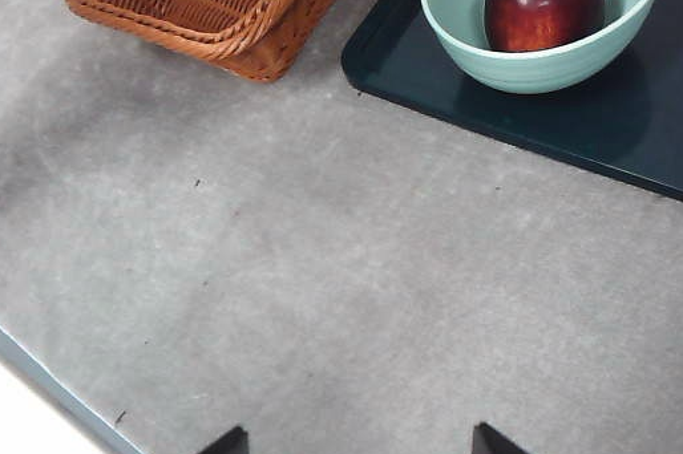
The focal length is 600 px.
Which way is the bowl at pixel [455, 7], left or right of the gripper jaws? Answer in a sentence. From the hand's current position, the bowl at pixel [455, 7] is to the right.
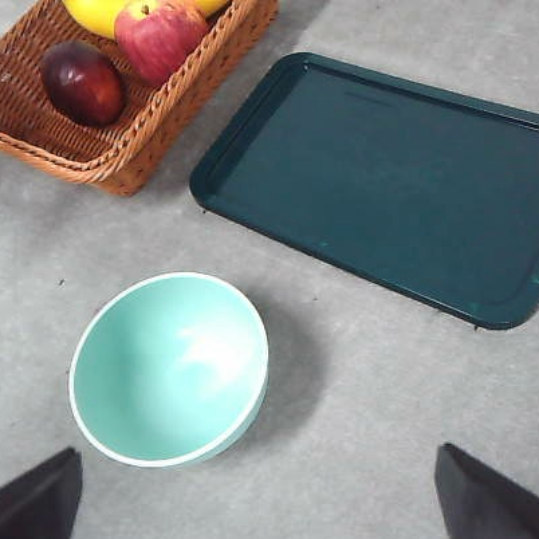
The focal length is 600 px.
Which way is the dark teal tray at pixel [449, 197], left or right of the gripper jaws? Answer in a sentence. From the hand's current position, the dark teal tray at pixel [449, 197] is to the right.
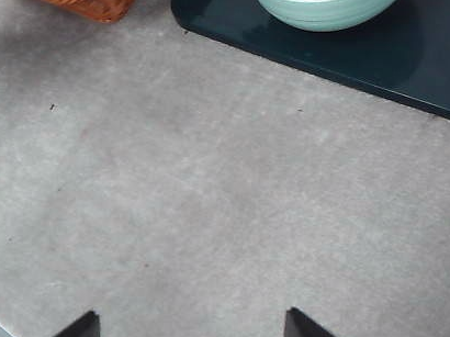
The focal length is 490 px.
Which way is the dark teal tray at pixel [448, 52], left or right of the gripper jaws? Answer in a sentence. From the hand's current position, the dark teal tray at pixel [448, 52] is to the right.
